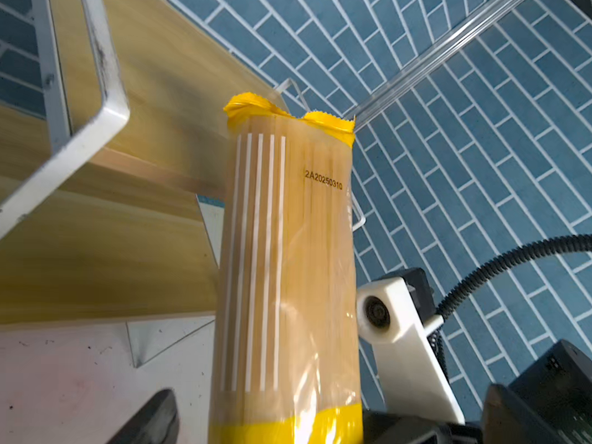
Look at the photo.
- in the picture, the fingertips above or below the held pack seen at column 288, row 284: Below.
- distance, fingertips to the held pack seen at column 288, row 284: 78mm.
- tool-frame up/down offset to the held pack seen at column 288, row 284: Down by 25mm.
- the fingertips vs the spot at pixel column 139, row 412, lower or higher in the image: Higher.
